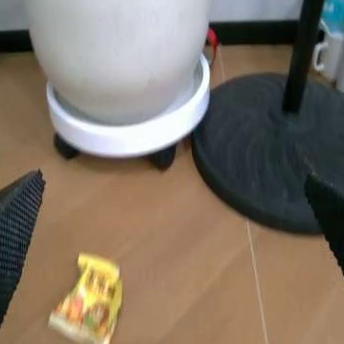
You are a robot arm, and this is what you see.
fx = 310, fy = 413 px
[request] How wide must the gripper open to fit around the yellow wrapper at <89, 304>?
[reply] about 8.8 centimetres
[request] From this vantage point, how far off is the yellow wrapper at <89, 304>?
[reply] about 50.0 centimetres
